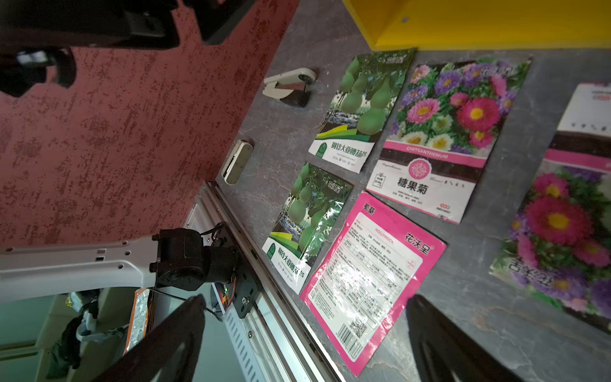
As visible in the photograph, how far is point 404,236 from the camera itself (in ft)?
0.807

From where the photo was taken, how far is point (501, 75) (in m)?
0.222

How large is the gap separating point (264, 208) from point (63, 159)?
0.454 m

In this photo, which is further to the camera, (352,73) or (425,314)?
(352,73)

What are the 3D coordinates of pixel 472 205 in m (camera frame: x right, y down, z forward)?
(0.172, 0.017, 0.214)

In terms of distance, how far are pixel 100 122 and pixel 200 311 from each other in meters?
0.586

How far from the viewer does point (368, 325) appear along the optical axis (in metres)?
0.250

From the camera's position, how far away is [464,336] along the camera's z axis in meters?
0.071

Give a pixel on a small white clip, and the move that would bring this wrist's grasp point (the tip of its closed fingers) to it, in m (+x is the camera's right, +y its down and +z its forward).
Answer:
[288,84], offset (-0.028, -0.252, 0.356)

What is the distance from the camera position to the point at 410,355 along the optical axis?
21.7cm

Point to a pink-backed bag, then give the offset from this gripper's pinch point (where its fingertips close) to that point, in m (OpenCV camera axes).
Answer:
[370, 274], offset (0.085, 0.050, 0.166)

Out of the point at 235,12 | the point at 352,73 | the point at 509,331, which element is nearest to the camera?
the point at 235,12

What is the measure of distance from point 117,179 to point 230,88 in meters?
0.364

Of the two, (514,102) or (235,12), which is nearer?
(235,12)

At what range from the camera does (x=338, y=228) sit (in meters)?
0.308

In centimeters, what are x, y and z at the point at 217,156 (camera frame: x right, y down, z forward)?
(-26.0, -8.8, 66.1)

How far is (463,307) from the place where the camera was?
0.654ft

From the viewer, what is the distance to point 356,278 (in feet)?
0.894

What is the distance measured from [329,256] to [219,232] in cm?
30.7
